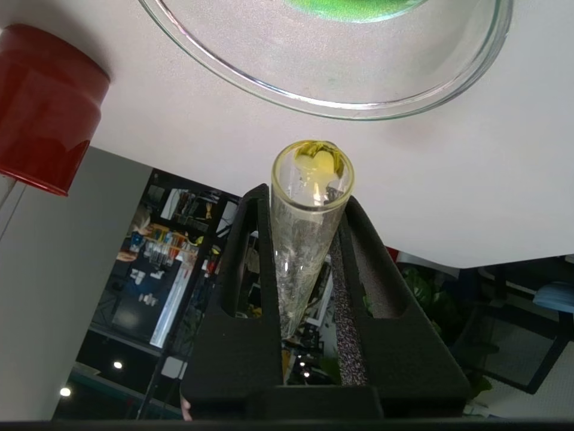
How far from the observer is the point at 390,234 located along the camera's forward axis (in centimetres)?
44.7

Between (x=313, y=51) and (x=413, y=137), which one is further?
(x=413, y=137)

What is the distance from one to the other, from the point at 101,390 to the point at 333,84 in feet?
15.694

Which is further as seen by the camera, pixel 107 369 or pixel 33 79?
pixel 107 369

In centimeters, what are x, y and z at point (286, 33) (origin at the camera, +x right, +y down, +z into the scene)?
(0.0, -6.5, 13.6)

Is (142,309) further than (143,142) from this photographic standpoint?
Yes

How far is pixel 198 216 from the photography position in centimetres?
305.3

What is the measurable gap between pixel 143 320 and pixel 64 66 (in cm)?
464.8

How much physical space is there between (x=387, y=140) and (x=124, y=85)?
19.6 centimetres

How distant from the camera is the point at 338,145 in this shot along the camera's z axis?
25.4 cm

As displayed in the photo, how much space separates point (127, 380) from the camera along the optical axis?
404.9cm

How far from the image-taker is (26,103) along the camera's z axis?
0.727ft

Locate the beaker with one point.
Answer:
[426, 89]

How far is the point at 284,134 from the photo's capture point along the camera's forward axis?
27.1 cm

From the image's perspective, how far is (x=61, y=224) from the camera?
26.11 inches

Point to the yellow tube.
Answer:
(310, 210)

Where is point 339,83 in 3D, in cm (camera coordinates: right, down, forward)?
(1.8, -4.5, 13.3)

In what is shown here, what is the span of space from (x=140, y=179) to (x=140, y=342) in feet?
12.839

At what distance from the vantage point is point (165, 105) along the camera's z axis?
0.965 ft
